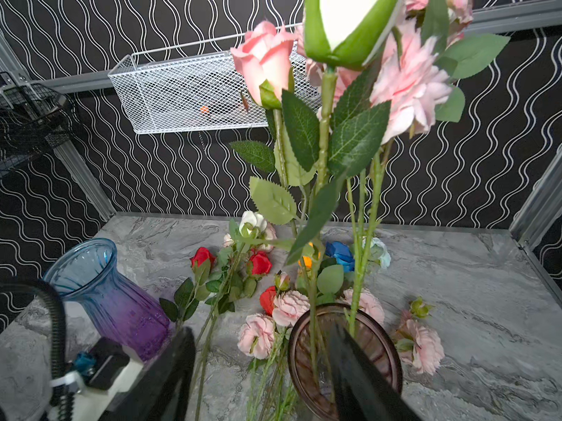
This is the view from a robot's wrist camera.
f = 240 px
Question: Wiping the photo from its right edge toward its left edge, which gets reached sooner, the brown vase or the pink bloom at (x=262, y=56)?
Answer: the brown vase

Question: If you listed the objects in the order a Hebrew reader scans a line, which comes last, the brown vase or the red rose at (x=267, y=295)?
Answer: the red rose

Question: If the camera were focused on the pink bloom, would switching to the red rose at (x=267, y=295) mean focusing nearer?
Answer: no

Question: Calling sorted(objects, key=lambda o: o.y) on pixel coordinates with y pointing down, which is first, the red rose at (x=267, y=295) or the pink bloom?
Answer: the pink bloom

